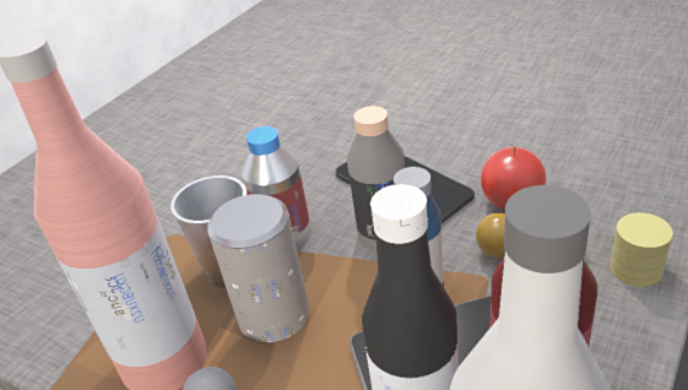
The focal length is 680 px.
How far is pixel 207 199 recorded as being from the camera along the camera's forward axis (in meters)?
0.662

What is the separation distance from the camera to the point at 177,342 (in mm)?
551

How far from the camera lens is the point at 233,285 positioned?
560 millimetres

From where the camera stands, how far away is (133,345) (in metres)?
0.531

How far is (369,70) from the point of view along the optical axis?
3.217 ft

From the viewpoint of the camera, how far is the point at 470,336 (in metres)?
0.569

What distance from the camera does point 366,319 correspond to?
16.42 inches

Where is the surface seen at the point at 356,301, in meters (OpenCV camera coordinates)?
(0.012, 0.099, 0.628)

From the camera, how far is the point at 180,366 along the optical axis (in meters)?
0.564

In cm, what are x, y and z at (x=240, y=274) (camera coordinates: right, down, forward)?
(-8.2, 6.4, 54.6)

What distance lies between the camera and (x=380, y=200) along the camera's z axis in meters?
0.371

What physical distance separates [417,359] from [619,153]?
0.464 m

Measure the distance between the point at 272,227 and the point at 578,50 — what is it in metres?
0.615

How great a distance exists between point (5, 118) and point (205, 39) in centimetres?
36.5

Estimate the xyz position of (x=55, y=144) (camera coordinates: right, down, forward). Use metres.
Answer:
(-0.185, -0.033, 0.443)
